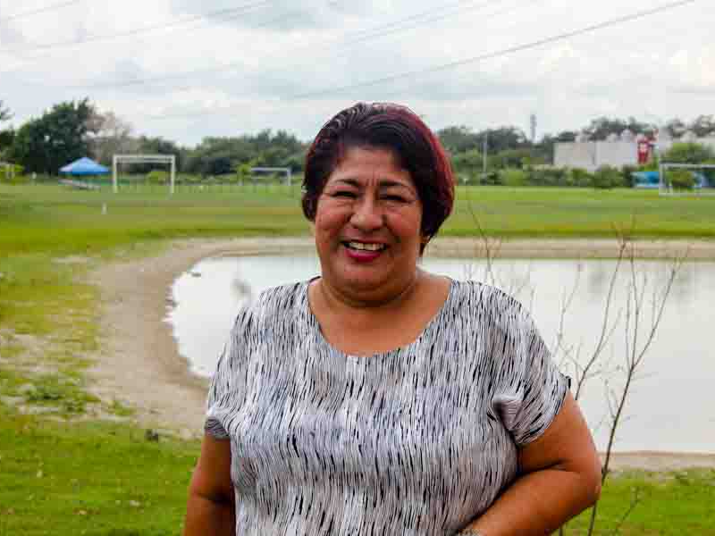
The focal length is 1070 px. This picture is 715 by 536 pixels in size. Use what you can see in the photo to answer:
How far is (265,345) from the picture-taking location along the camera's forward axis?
1.77m

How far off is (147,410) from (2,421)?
1.67 meters

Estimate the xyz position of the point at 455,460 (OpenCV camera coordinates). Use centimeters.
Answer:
(15, 29, 161)

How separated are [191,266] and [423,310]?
24857 millimetres

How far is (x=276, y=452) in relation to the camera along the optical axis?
5.51 ft

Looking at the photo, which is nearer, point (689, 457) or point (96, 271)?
point (689, 457)

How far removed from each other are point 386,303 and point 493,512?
37 cm

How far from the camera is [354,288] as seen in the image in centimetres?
173

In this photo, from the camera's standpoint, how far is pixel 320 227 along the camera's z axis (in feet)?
5.83

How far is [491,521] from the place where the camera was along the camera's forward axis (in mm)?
1637

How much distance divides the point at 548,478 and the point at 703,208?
41.9 meters

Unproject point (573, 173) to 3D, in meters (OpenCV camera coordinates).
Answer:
(13.93, -6.09, 69.16)

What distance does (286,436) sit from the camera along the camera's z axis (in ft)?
5.48

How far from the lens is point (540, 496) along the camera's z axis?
1652mm

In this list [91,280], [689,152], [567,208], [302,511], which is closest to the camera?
[302,511]

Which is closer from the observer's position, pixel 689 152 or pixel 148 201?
pixel 148 201

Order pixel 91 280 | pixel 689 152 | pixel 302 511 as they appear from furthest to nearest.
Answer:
pixel 689 152
pixel 91 280
pixel 302 511

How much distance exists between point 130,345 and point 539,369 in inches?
529

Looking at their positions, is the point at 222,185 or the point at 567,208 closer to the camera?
the point at 567,208

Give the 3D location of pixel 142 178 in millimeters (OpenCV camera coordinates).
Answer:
(-13857, -5791, 69540)

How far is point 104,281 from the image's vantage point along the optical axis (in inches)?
829

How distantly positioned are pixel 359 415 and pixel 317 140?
0.47m

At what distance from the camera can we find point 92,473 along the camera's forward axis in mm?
6922
